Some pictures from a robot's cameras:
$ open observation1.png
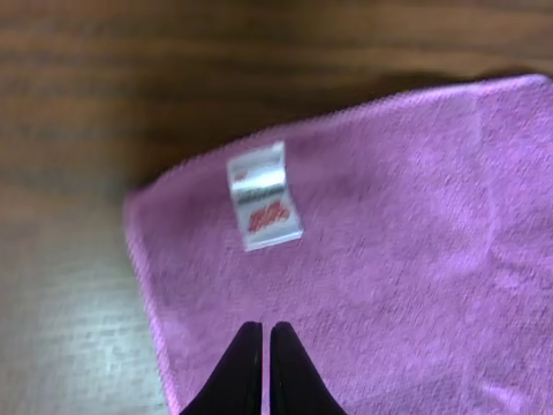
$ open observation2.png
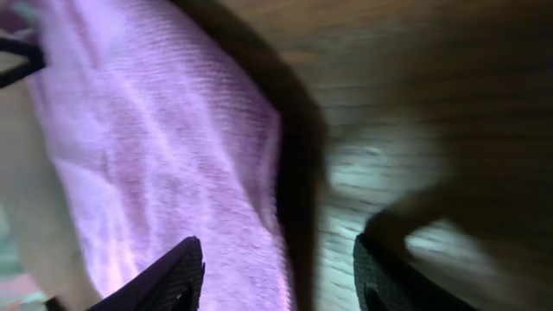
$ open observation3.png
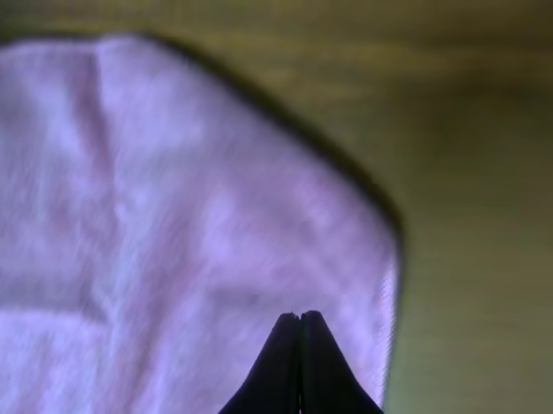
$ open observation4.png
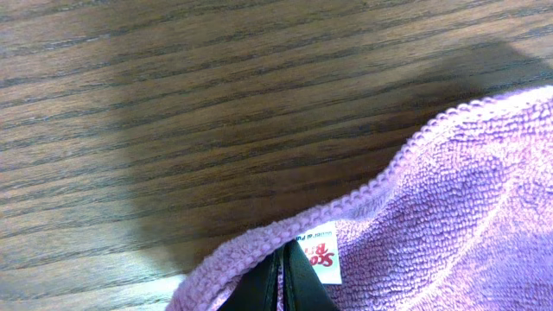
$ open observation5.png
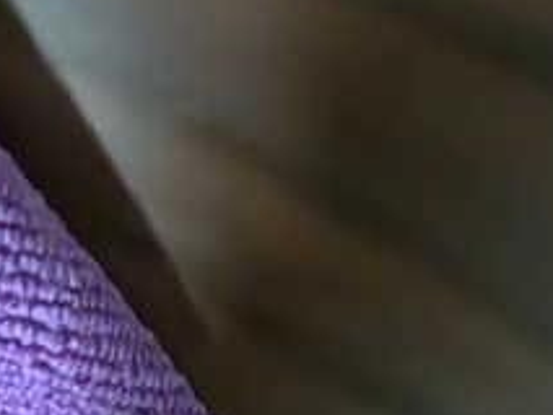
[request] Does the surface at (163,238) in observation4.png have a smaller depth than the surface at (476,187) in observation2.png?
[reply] No.
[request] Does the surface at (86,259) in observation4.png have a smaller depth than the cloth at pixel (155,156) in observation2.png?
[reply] Yes.
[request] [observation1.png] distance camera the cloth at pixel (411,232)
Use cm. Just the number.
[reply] 15.7
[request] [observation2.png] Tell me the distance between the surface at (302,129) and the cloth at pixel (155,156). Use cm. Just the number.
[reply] 9.5
